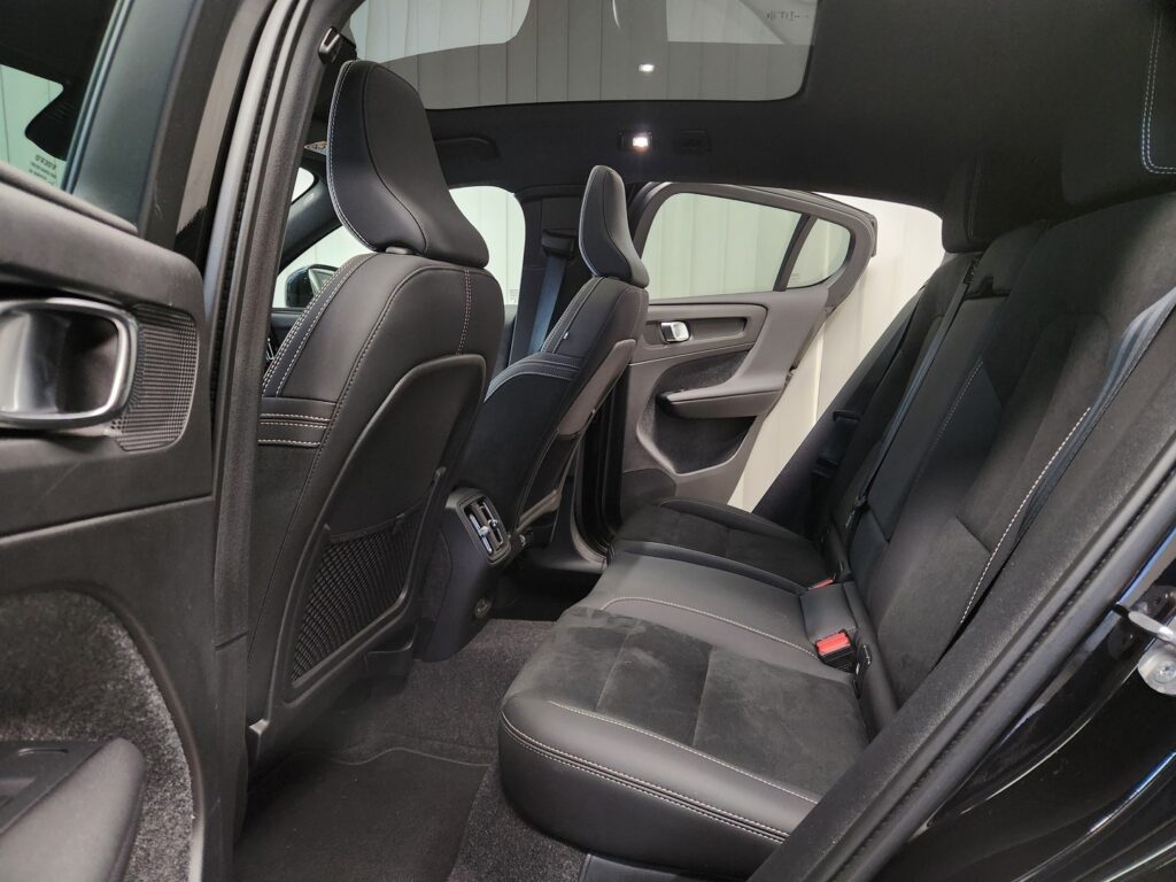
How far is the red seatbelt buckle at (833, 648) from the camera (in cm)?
123.8
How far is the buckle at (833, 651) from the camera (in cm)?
123.8
